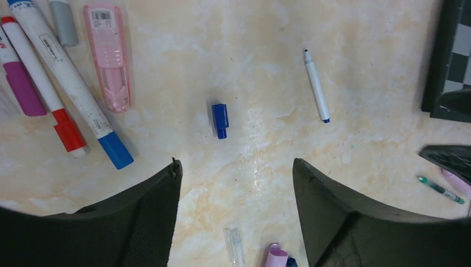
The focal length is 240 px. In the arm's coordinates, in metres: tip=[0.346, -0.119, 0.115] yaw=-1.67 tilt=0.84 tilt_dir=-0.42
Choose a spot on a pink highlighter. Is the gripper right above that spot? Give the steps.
Pink highlighter: pixel (102, 13)
Spot straight below the gripper: (207, 145)
Offset right in the image ≈ -0.085 m
Offset up in the image ≈ 0.108 m
Image right, in the arm's axes = (cos(yaw), sin(yaw)) = (cos(-1.67), sin(-1.67)) = (-0.099, -0.995)
Image up, in the arm's axes = (-sin(yaw), cos(yaw)) = (0.995, -0.099)
Move = offset right × image right + offset up × image up = -0.085 × (-0.099, -0.995) + 0.108 × (0.995, -0.099) = (0.116, 0.074) m
Target = tip + move = (0.346, -0.119) + (0.116, 0.074) = (0.462, -0.045) m
Distance to move = √(0.116² + 0.074²) = 0.138 m
Lined up (within 0.02 m)? 0.138 ≥ 0.02, so no
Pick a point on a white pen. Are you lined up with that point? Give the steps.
White pen: pixel (314, 79)
Spot straight below the gripper: (207, 145)
Offset right in the image ≈ 0.120 m
Offset up in the image ≈ 0.070 m
Image right, in the arm's axes = (cos(yaw), sin(yaw)) = (cos(-1.67), sin(-1.67)) = (-0.099, -0.995)
Image up, in the arm's axes = (-sin(yaw), cos(yaw)) = (0.995, -0.099)
Move = offset right × image right + offset up × image up = 0.120 × (-0.099, -0.995) + 0.070 × (0.995, -0.099) = (0.058, -0.126) m
Target = tip + move = (0.346, -0.119) + (0.058, -0.126) = (0.404, -0.245) m
Distance to move = √(0.058² + (-0.126)²) = 0.139 m
Lined up (within 0.02 m)? 0.139 ≥ 0.02, so no
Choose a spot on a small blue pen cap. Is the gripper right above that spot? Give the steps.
Small blue pen cap: pixel (220, 108)
Spot straight below the gripper: (207, 145)
Offset right in the image ≈ 0.009 m
Offset up in the image ≈ 0.036 m
Image right, in the arm's axes = (cos(yaw), sin(yaw)) = (cos(-1.67), sin(-1.67)) = (-0.099, -0.995)
Image up, in the arm's axes = (-sin(yaw), cos(yaw)) = (0.995, -0.099)
Move = offset right × image right + offset up × image up = 0.009 × (-0.099, -0.995) + 0.036 × (0.995, -0.099) = (0.035, -0.013) m
Target = tip + move = (0.346, -0.119) + (0.035, -0.013) = (0.381, -0.132) m
Distance to move = √(0.035² + (-0.013)²) = 0.037 m
Lined up (within 0.02 m)? 0.037 ≥ 0.02, so no
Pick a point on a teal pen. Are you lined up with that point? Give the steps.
Teal pen: pixel (422, 179)
Spot straight below the gripper: (207, 145)
Offset right in the image ≈ 0.319 m
Offset up in the image ≈ -0.063 m
Image right, in the arm's axes = (cos(yaw), sin(yaw)) = (cos(-1.67), sin(-1.67)) = (-0.099, -0.995)
Image up, in the arm's axes = (-sin(yaw), cos(yaw)) = (0.995, -0.099)
Move = offset right × image right + offset up × image up = 0.319 × (-0.099, -0.995) + (-0.063) × (0.995, -0.099) = (-0.094, -0.311) m
Target = tip + move = (0.346, -0.119) + (-0.094, -0.311) = (0.252, -0.430) m
Distance to move = √((-0.094)² + (-0.311)²) = 0.325 m
Lined up (within 0.02 m)? 0.325 ≥ 0.02, so no
